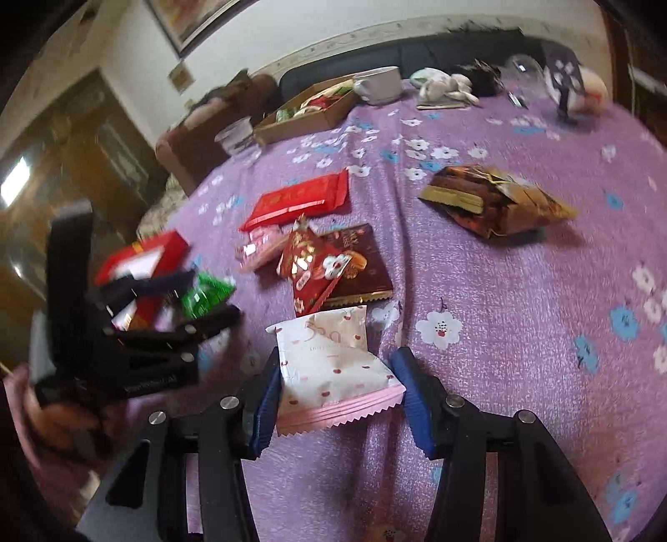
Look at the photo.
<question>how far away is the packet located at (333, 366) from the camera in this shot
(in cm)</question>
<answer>~10 centimeters.</answer>
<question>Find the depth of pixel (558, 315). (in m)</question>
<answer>~0.10 meters.</answer>
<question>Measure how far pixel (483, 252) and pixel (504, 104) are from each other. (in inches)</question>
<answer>~13 inches.</answer>
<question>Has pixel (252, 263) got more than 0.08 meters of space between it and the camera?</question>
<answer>Yep.</answer>
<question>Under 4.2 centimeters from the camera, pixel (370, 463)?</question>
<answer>Nope.</answer>
